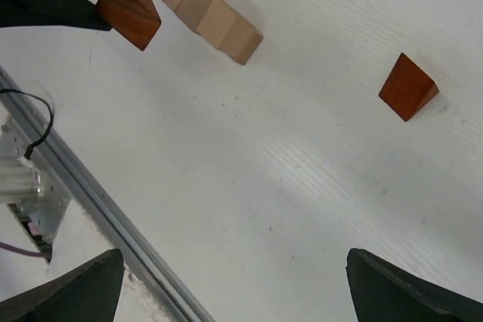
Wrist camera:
Query: If the gripper is at the image centre, which way, left or right, must it move in the image to reach the reddish-brown wedge?
1) right 2) left
Result: 1
Query: To put a marker next to the tan bar on the side farthest from the reddish-brown wedge, should it go on the left or right of the tan bar in the photo?
1) right 2) left
Result: 2
Query: If the image were rotated 180 degrees in its own plane, which side of the tan bar would the held block at (130,13) be on, left or right?
1) left 2) right
Result: 2
Query: Suppose the picture is drawn on a screen starting at its bottom row. Which shows up first, the reddish-brown wedge or the tan bar?
1) the tan bar 2) the reddish-brown wedge
Result: 2
